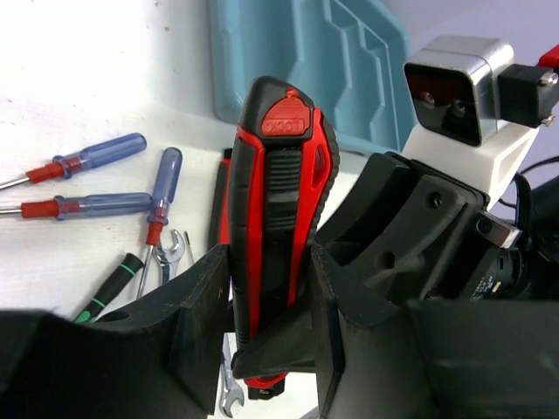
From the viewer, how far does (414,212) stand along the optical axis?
148 millimetres

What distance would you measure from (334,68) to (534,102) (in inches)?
17.25

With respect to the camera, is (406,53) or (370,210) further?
(406,53)

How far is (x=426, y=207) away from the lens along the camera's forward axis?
14.5 centimetres

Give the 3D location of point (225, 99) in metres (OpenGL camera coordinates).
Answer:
(-0.054, 0.112, -0.331)

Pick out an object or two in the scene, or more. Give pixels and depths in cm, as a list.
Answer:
- knife (278, 200): 12.2 cm

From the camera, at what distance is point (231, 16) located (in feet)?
1.054

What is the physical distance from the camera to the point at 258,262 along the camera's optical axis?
13.3 cm

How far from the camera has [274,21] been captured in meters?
0.449

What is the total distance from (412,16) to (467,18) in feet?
0.371

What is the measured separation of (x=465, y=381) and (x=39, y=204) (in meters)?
0.301

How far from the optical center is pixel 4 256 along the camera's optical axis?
0.808ft

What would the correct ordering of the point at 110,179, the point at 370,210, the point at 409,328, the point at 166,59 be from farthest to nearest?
the point at 166,59, the point at 110,179, the point at 370,210, the point at 409,328

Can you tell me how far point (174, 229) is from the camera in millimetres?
354

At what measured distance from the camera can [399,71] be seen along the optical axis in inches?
28.00

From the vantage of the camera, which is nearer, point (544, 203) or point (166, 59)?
point (544, 203)

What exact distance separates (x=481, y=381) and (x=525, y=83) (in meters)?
0.146

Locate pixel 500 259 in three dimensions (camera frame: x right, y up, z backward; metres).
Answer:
(0.116, -0.024, -0.179)
